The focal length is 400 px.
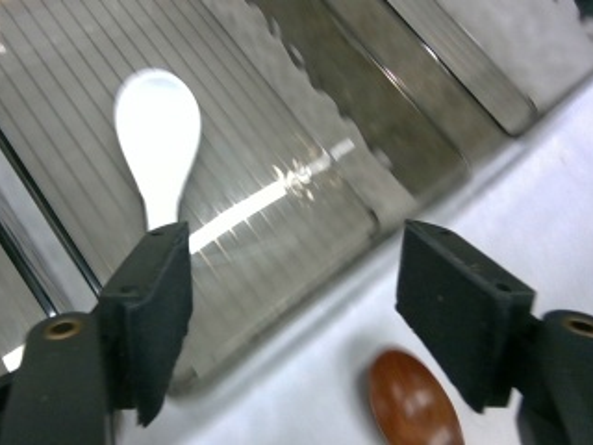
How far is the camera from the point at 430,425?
0.193 meters

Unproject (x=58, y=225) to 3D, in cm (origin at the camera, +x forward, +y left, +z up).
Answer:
(18.7, 11.6, -0.1)

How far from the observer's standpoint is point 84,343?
0.059 m

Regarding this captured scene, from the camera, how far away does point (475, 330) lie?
0.077 meters

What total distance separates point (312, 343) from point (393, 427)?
0.053 meters

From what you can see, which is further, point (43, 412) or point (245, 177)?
point (245, 177)

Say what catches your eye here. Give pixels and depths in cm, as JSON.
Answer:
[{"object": "white spoon", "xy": [158, 130], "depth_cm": 20.5}, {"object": "brown wooden spoon", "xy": [412, 405], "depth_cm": 19.2}]

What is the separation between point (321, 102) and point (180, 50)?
9.5 centimetres

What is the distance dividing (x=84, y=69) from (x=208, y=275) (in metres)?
0.139

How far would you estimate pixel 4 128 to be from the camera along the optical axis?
0.195 metres

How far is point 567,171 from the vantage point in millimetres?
315

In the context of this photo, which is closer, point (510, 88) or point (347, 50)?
point (347, 50)

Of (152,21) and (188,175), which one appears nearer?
(188,175)

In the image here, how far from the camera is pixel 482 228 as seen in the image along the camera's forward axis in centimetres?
27.0

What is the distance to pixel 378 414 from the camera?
0.192 meters

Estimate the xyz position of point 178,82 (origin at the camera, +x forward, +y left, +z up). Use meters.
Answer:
(0.207, 0.062, 0.074)

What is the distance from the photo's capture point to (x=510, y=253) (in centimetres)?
27.0

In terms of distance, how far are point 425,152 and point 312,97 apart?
0.085m
